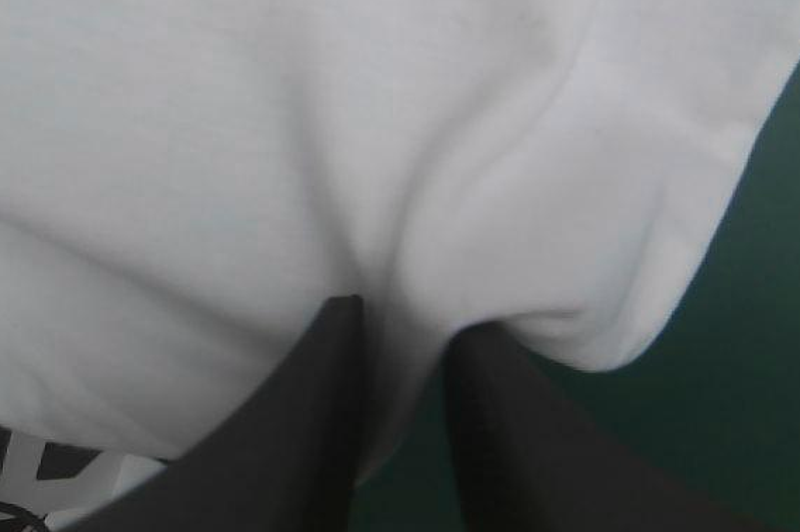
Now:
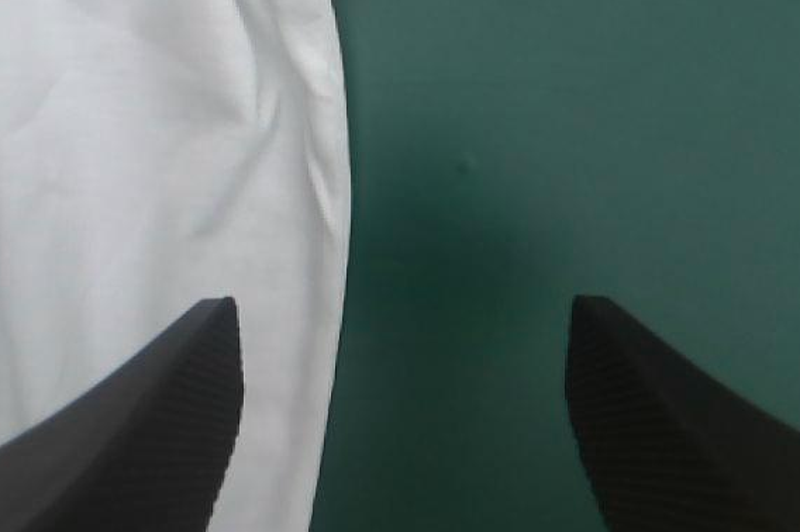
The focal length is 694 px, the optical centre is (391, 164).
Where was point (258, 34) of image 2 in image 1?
out of view
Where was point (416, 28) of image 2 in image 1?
out of view
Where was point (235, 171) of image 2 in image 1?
out of view
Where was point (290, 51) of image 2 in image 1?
out of view
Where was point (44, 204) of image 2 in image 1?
out of view
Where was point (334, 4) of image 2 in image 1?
out of view
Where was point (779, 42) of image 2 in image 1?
out of view
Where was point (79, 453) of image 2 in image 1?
on the gripper
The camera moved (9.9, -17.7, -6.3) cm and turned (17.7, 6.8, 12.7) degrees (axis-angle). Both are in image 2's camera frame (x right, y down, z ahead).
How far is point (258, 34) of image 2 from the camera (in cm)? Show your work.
Same point in image 1: out of view, so can't triangulate
Estimated depth ~ 21.3 cm
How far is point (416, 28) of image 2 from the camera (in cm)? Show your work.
Same point in image 1: out of view, so can't triangulate
Estimated depth ~ 22.0 cm
